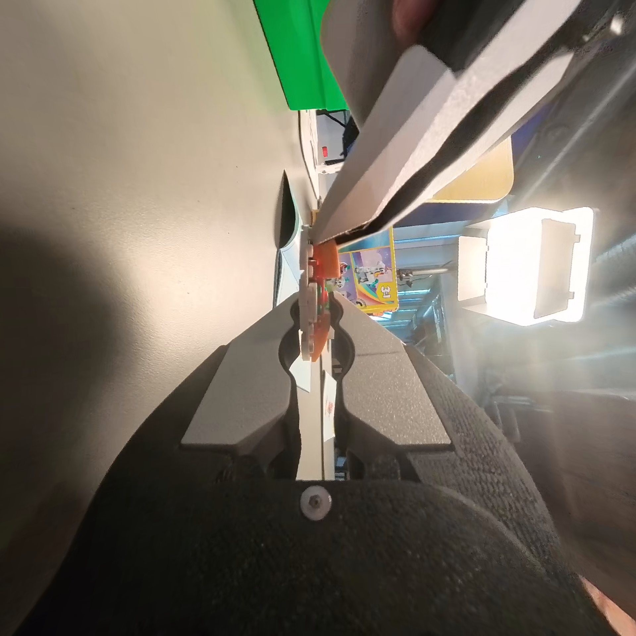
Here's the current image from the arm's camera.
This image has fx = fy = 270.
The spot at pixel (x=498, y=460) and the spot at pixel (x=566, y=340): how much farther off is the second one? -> 268.6 cm.
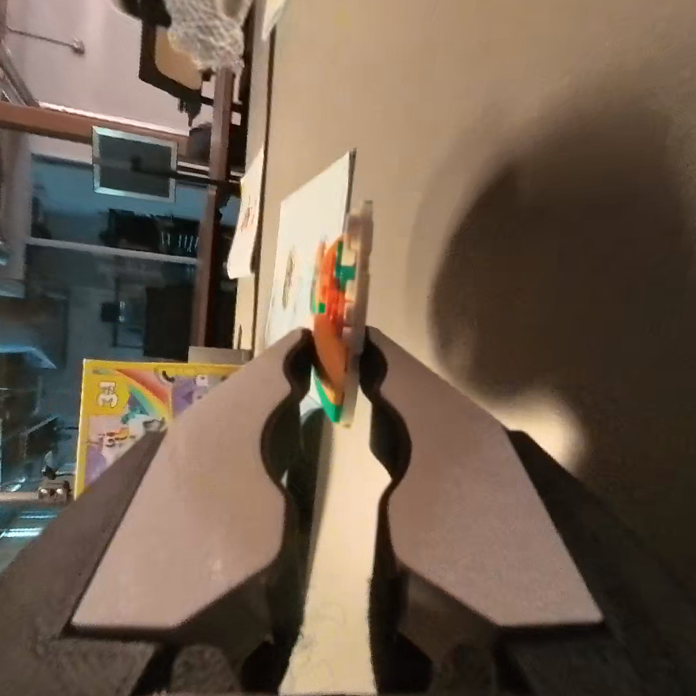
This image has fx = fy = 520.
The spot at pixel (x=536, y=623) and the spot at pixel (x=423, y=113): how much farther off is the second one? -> 12.5 cm.
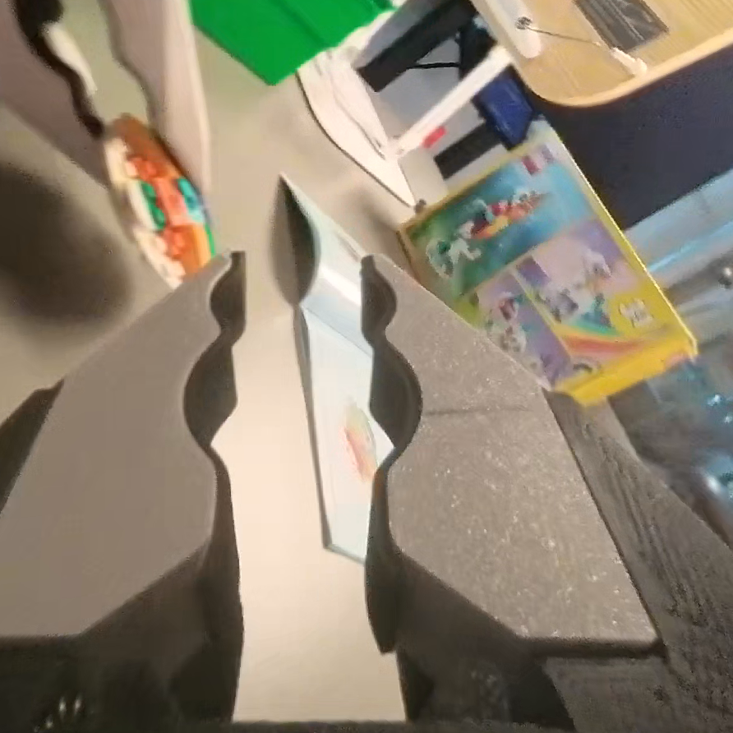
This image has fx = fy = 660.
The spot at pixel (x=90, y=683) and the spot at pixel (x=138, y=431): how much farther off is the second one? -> 2.3 cm.
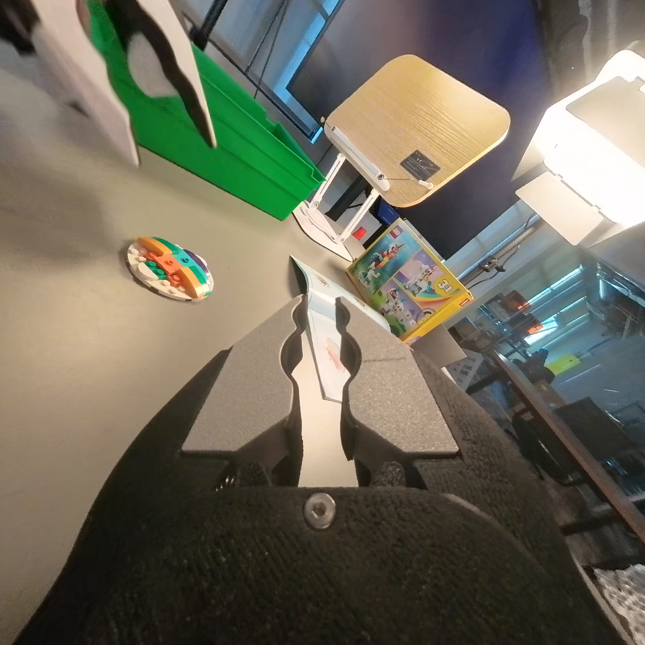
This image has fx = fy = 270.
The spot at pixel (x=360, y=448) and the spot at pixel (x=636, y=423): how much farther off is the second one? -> 398.7 cm.
